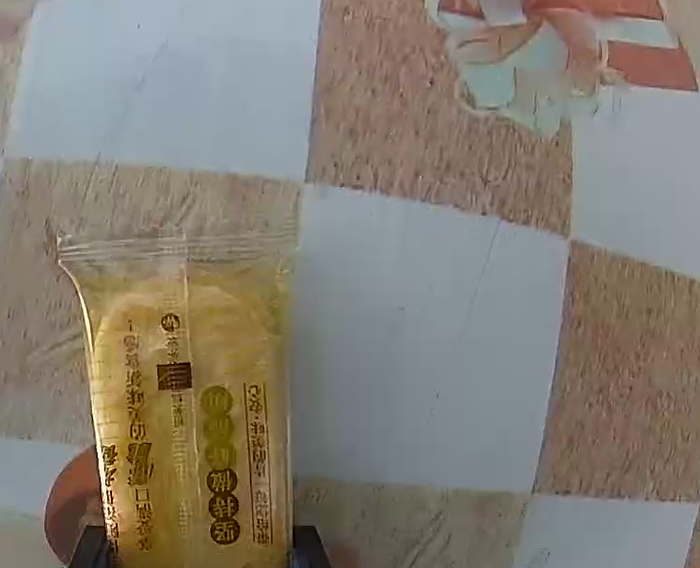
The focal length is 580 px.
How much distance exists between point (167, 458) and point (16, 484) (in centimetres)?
8.4

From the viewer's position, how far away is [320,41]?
20.6 cm

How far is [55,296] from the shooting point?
7.16 inches

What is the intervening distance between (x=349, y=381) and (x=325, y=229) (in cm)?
5.3

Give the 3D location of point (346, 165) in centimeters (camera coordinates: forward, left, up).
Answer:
(20.6, 0.0, 4.2)

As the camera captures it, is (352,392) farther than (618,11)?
No

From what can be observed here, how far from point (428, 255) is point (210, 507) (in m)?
0.12

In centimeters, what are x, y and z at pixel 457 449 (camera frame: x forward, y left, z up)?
(21.1, -4.2, -6.0)

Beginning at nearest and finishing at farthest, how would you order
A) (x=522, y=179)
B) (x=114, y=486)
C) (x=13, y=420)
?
1. (x=114, y=486)
2. (x=13, y=420)
3. (x=522, y=179)

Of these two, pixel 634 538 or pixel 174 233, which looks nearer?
pixel 174 233

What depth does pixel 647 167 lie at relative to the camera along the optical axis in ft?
0.78

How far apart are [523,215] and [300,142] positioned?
0.292 ft

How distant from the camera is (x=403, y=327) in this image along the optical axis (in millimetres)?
208

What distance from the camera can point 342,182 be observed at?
0.20 metres

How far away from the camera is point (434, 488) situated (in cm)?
20.8

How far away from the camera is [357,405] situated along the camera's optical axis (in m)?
0.20

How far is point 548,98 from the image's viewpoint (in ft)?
0.74

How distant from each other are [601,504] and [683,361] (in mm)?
76

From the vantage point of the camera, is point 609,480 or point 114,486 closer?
point 114,486

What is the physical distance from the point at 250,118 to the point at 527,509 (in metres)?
0.18

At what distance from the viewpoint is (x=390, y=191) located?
0.21 m

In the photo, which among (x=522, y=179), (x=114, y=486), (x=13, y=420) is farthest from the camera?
(x=522, y=179)

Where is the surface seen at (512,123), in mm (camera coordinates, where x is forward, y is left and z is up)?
(222, -67, 65)
